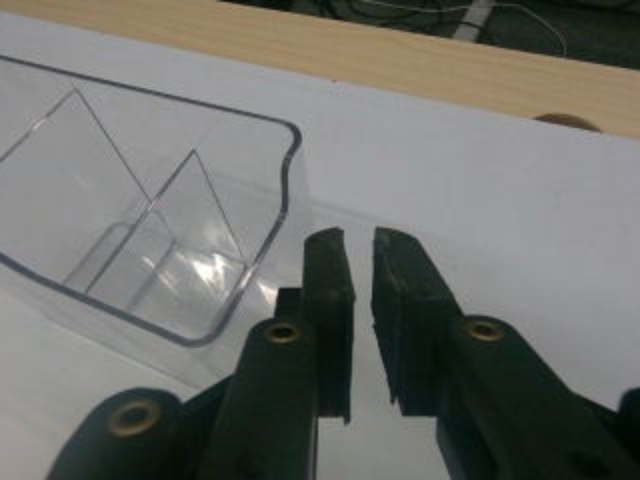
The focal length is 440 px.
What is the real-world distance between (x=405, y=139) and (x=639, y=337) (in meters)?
0.15

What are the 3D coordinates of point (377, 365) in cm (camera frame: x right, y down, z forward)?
(2.4, 5.2, 18.1)

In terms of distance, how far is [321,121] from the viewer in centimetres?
26.7

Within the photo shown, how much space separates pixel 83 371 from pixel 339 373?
6.26 inches

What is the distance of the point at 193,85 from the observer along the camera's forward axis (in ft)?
0.97

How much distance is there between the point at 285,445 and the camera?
0.05m

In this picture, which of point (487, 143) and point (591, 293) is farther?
point (487, 143)

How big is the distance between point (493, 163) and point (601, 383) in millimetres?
120

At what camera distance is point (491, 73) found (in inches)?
12.30

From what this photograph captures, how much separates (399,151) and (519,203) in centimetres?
7.0

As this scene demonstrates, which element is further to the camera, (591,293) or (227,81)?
(227,81)

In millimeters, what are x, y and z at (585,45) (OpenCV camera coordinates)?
(782, -576, 1273)

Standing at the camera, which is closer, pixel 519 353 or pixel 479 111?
pixel 519 353

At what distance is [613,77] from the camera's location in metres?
0.30

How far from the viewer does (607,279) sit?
194 millimetres

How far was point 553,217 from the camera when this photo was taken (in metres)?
0.21

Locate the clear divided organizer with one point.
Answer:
[111,213]

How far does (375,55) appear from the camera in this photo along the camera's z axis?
0.34m
